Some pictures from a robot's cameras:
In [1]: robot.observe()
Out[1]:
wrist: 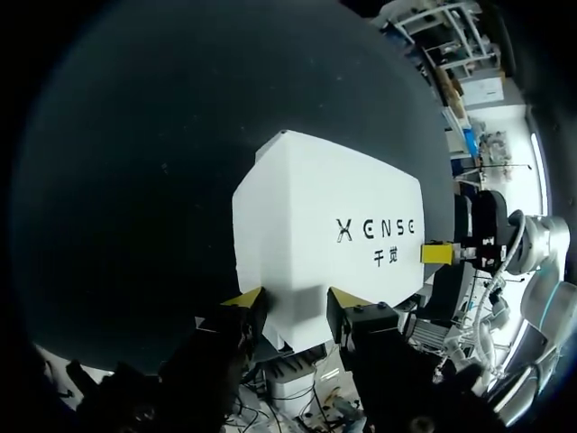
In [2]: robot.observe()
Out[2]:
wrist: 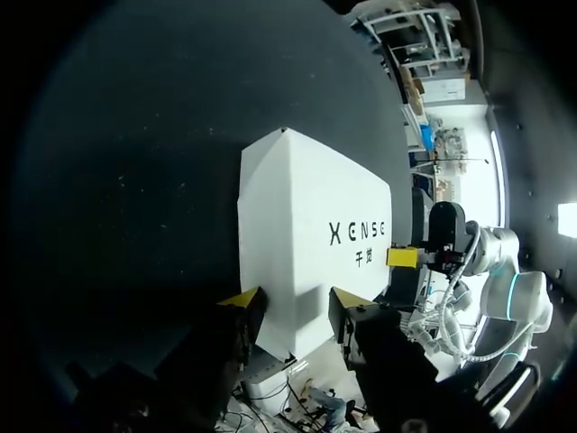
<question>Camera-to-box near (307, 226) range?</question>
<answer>I'd estimate 0.106 meters.</answer>
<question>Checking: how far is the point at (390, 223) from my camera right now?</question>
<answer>About 0.237 meters.</answer>
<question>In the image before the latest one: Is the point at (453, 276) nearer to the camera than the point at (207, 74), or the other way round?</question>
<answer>The point at (207, 74).</answer>
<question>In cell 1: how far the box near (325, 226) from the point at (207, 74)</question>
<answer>I'd say 0.159 meters.</answer>
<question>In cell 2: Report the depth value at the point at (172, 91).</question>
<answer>Depth: 0.080 meters.</answer>
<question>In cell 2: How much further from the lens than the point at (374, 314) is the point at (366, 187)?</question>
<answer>I'd say 0.091 meters.</answer>
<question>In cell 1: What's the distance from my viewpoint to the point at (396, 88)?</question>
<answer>0.278 meters from the camera.</answer>
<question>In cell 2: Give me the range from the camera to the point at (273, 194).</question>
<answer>Close to 0.103 meters.</answer>
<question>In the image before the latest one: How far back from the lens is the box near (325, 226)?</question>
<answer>Approximately 0.115 meters.</answer>
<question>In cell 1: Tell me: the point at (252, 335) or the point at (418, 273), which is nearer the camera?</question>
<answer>The point at (252, 335) is the nearer one.</answer>
